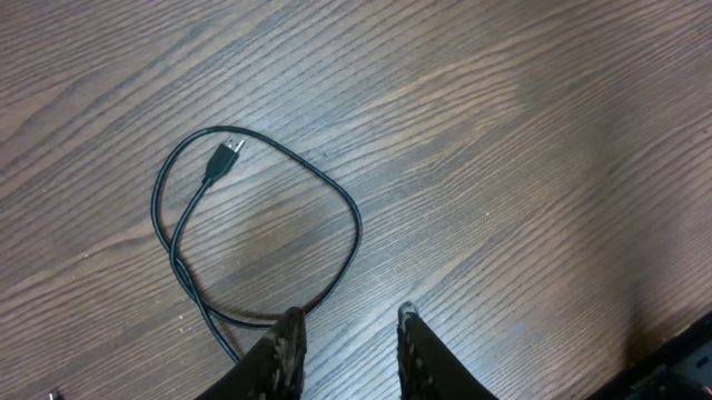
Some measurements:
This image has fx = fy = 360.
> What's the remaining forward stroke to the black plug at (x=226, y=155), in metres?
0.210 metres.
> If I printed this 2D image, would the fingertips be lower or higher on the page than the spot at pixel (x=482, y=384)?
Higher.
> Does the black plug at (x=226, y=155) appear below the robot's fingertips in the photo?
No.
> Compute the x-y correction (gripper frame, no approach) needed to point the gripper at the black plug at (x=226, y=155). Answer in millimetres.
107 millimetres to the left; 24 millimetres down.
